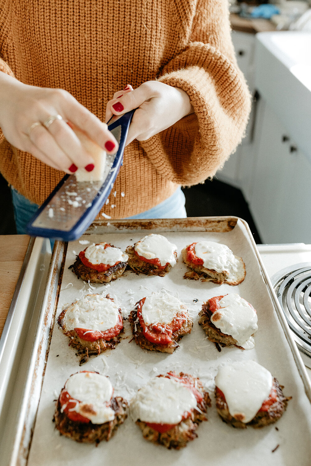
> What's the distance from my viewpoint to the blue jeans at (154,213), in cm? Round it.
It's 96 centimeters away.
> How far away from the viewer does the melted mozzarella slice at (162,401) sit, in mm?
About 646 millimeters from the camera.
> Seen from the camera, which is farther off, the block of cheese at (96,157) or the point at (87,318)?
Probably the point at (87,318).
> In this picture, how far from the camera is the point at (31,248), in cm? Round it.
84 centimeters, roughly.
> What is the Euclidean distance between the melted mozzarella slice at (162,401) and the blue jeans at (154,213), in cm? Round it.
roughly 40 centimeters
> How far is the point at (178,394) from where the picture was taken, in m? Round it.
It's roughly 0.65 meters from the lens.
